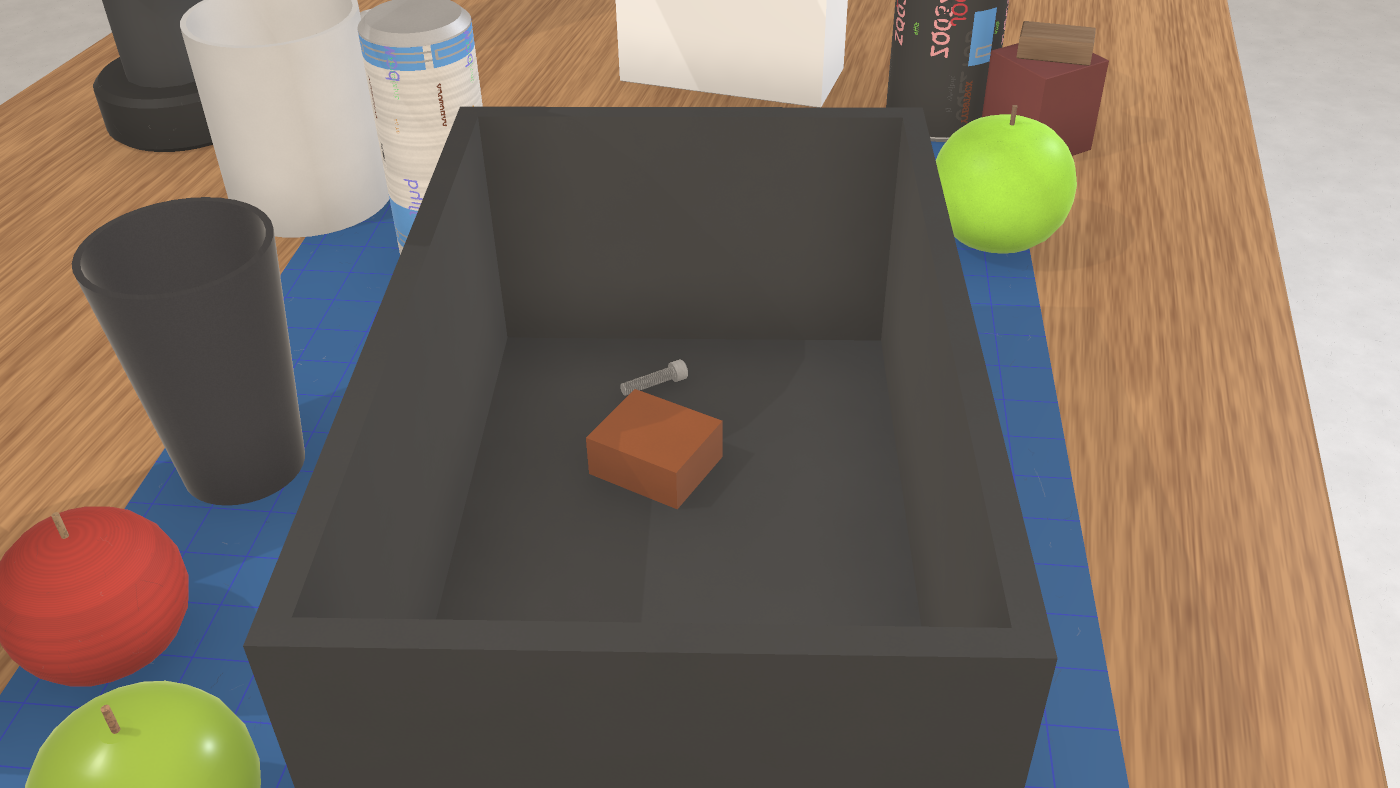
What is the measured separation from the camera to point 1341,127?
240.7 centimetres

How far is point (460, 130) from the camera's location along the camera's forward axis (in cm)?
52.7

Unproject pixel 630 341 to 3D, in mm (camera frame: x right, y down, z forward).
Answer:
(-34, -25, 606)

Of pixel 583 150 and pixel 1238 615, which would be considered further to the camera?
pixel 583 150

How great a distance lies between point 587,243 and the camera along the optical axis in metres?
0.575

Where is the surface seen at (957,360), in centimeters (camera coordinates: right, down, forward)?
(8.2, -1.1, 39.8)

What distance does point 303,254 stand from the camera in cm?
67.7

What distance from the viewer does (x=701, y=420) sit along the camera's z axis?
0.527m

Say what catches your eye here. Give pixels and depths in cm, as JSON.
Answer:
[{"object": "block", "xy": [1056, 43], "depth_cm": 71.3}, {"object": "mug", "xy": [289, 109], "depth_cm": 64.5}]

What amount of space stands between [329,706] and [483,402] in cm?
24.2

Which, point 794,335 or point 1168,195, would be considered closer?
point 794,335

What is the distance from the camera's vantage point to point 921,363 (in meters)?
0.470

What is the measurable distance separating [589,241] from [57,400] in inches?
10.15

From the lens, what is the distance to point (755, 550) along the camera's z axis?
0.496m

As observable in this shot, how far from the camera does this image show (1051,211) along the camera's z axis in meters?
0.631

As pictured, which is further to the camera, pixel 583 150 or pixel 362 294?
pixel 362 294

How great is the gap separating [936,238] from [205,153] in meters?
0.509

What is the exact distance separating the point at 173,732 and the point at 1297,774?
35.7 cm
